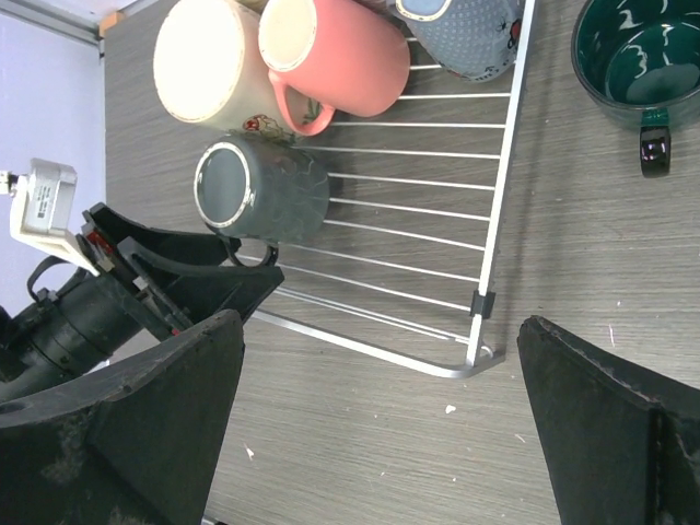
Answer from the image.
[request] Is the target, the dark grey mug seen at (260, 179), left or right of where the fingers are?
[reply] left
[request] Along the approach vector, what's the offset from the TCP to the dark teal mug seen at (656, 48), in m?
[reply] 0.248 meters
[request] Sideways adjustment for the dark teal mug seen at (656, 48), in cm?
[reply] right: 19.3 centimeters
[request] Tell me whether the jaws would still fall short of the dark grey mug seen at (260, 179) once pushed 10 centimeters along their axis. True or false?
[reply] true
